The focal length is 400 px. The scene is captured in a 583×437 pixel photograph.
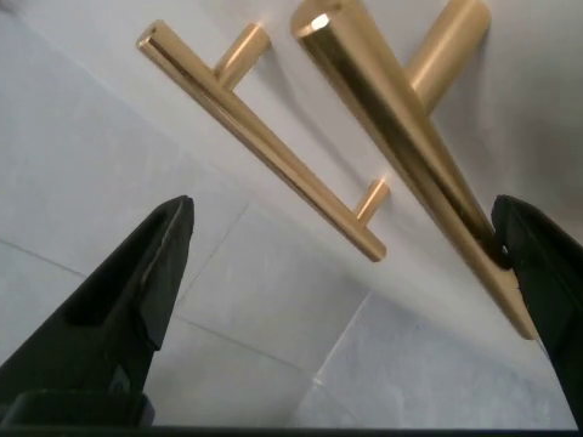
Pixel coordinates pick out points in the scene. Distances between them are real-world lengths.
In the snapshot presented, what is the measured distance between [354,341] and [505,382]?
29.9cm

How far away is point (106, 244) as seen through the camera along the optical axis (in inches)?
20.23

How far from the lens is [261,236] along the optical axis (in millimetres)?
624

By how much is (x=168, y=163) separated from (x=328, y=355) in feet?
1.691

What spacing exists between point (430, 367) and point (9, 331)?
2.059 feet

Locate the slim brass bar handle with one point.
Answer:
(396, 158)

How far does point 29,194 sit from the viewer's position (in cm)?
44.6

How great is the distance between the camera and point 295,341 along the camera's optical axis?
2.476ft

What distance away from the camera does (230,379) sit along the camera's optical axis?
70.6cm

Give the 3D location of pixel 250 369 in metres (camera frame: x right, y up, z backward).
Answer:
(-0.072, -0.272, -0.724)

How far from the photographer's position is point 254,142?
151 mm

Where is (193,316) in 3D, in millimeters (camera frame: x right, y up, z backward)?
(-149, -151, -624)

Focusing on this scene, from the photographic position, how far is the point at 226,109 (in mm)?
141

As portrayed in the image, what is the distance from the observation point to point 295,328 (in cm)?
74.4

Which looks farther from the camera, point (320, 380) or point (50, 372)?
point (320, 380)

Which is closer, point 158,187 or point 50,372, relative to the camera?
point 50,372

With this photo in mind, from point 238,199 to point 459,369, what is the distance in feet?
1.520

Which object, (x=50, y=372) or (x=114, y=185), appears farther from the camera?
(x=114, y=185)
